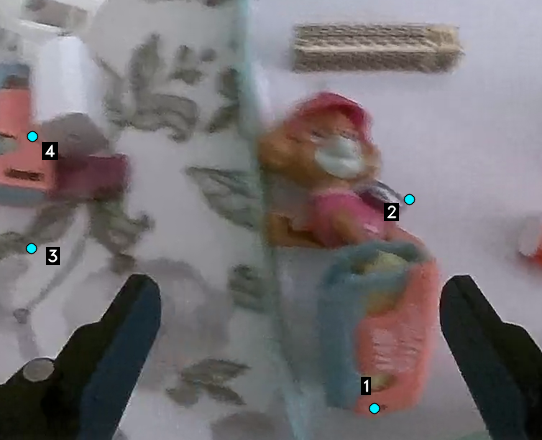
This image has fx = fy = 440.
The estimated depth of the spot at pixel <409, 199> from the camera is 18.9cm.
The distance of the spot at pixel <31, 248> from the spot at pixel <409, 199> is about 18.0cm.
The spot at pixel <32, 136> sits 17.4cm from the camera.
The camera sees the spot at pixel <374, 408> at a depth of 15.3cm.
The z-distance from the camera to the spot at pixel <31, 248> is 19.3cm.
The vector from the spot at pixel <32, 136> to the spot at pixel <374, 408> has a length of 18.0cm.
